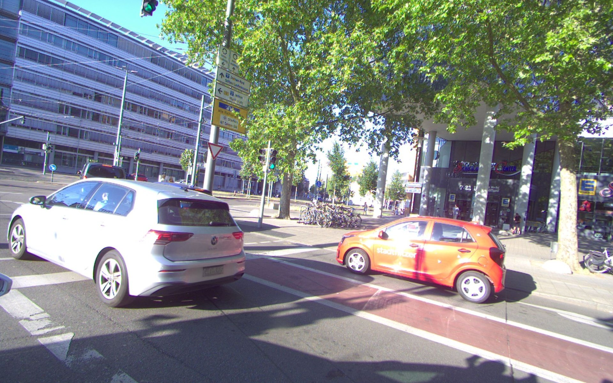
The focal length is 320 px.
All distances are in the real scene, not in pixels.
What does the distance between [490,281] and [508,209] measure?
1149 inches

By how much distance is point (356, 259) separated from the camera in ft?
23.7

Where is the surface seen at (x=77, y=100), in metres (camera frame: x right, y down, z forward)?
(-37.53, -15.65, 51.31)

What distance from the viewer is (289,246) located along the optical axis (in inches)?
388

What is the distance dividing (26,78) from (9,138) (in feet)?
30.0

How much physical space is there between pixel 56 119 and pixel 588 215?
7371 cm

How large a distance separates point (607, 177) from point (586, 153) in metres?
6.93

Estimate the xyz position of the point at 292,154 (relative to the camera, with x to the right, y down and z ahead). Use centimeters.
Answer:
(-88, -244, 1751)

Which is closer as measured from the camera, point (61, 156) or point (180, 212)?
point (180, 212)

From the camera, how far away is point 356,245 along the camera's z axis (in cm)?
726

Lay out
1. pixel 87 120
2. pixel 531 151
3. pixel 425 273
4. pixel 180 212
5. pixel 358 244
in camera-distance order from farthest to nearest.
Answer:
pixel 87 120 → pixel 531 151 → pixel 358 244 → pixel 425 273 → pixel 180 212

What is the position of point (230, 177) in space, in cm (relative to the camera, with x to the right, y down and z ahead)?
(-1853, -515, 7529)

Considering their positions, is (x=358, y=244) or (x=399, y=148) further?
(x=399, y=148)

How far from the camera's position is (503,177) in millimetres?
35062

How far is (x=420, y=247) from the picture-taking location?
6.45 meters

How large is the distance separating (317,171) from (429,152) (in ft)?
72.0

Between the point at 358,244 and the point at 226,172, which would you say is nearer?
the point at 358,244

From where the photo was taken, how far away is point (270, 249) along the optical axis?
29.6 feet

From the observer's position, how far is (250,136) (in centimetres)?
1654

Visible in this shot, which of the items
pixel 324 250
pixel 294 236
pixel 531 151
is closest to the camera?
pixel 324 250

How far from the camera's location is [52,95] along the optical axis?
48878mm

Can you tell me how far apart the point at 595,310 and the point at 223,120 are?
14.2 metres

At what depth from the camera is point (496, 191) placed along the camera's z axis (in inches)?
1236
